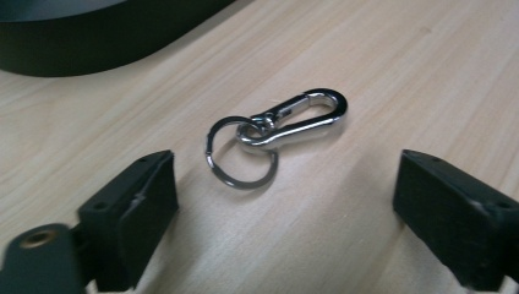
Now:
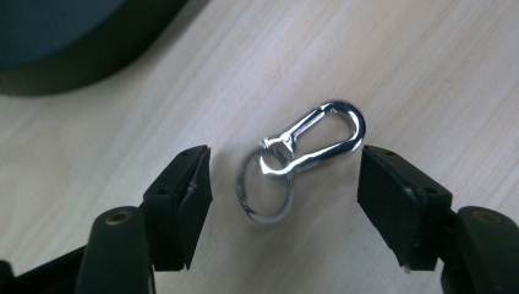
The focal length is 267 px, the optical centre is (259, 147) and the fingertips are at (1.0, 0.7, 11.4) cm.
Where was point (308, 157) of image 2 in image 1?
[289, 130]
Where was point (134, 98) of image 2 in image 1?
[134, 83]
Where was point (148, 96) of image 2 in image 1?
[148, 82]
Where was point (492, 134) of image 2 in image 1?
[478, 132]
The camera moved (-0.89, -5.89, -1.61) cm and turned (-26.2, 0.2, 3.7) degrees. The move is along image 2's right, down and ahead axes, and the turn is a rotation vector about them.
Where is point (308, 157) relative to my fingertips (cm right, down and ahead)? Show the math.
Same point in image 1: (289, 130)
Lens distortion: small
Without the rotation = (289, 130) rotated by (26.2, -0.2, -3.7) degrees = (287, -8)
Parallax in y = -8 - 157 = -165 px
Pixels from centre = -8 - 147 = -155 px
Depth = (focal length × move down - pixels from centre × move ahead) / parallax = (267 × (-5.89) - (-155) × (-1.61)) / (-165) = (-1572.63 - 249.55) / (-165) = -1822.18 / (-165) = 11.0 cm
Right of the camera = (x - centre x) × depth / focal length = (308 - 259) × 11.0 / 267 = 2.0 cm
Down from the camera = (y - centre y) × depth / focal length = (157 - 147) × 11.0 / 267 = 0.4 cm
From the fingertips = (right, down, depth) - fingertips = (2.0, 0.4, 11.0) - (1.0, 0.7, 11.4) = (1.0, -0.3, -0.4) cm
Between the fingers? yes
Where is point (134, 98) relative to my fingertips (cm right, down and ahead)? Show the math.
Same point in image 1: (134, 83)
Lens distortion: small
Without the rotation = (134, 83) rotated by (26.2, -0.2, -3.7) degrees = (91, -63)
Parallax in y = -63 - 98 = -161 px
Pixels from centre = -63 - 147 = -210 px
Depth = (focal length × move down - pixels from centre × move ahead) / parallax = (267 × (-5.89) - (-210) × (-1.61)) / (-161) = (-1572.63 - 338.1) / (-161) = -1910.73 / (-161) = 11.9 cm
Right of the camera = (x - centre x) × depth / focal length = (134 - 259) × 11.9 / 267 = -5.6 cm
Down from the camera = (y - centre y) × depth / focal length = (98 - 147) × 11.9 / 267 = -2.2 cm
From the fingertips = (right, down, depth) - fingertips = (-5.6, -2.2, 11.9) - (1.0, 0.7, 11.4) = (-6.6, -2.9, 0.5) cm
Between the fingers? no
